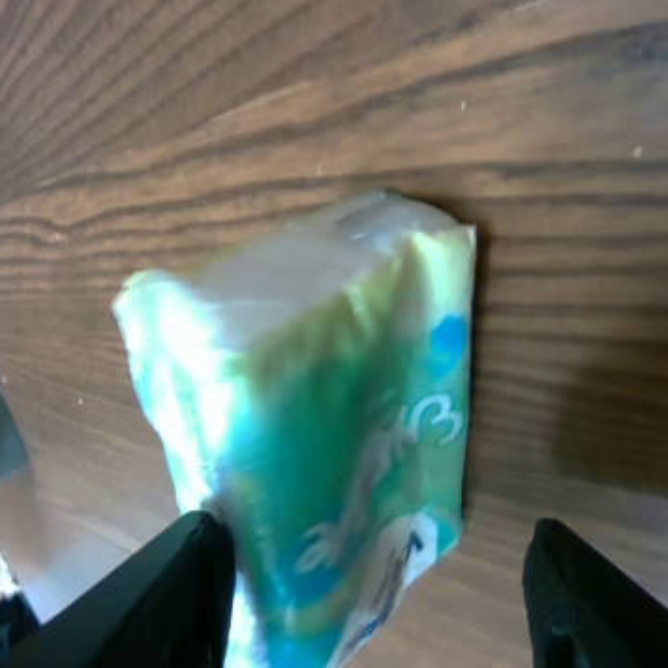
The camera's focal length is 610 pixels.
How far are the fingers' ends from the teal packet seen at (299, 340)? -> 0.037 m
